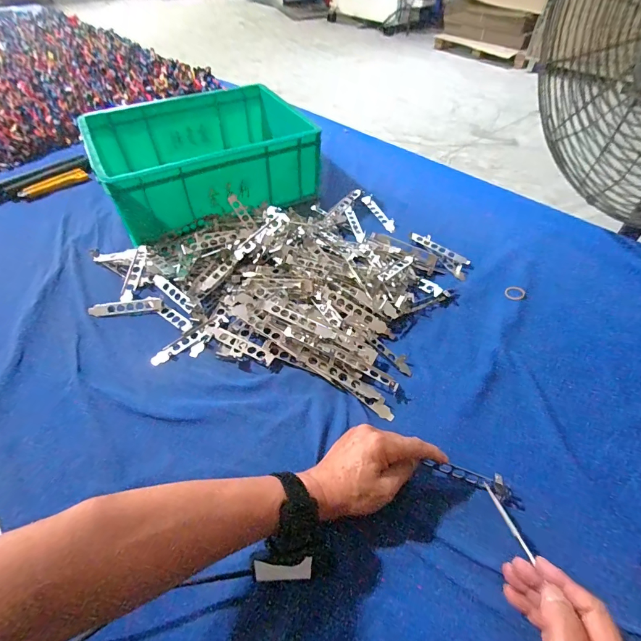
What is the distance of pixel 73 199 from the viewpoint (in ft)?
2.67

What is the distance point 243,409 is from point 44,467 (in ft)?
0.78

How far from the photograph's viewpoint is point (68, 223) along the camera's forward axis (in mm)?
770

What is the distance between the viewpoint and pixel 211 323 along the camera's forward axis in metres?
0.56

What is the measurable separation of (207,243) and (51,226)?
1.263 feet

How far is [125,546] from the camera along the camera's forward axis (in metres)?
0.23

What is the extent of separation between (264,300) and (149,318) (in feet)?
0.64

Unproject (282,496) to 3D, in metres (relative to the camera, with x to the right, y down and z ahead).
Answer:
(-0.034, 0.157, 0.325)

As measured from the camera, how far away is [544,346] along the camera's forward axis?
535 mm

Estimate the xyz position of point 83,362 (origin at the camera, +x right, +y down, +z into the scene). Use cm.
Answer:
(-34.7, 6.1, 53.1)

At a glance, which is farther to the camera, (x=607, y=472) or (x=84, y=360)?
(x=84, y=360)

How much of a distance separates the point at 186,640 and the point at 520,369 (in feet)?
1.61

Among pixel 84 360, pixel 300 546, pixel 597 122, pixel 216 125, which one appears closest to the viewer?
pixel 300 546

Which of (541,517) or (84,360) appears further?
(84,360)

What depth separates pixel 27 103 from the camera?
3.536 feet

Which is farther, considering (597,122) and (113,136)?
(113,136)

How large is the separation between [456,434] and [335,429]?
0.15 m

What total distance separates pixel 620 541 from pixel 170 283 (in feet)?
2.21

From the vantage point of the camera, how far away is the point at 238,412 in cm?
47.4

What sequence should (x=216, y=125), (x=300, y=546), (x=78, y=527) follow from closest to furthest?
(x=78, y=527) → (x=300, y=546) → (x=216, y=125)

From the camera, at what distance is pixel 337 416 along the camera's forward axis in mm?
467

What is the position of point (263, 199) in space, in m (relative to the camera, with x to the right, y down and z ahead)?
(-0.117, -0.251, 0.753)

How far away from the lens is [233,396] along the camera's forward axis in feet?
1.61
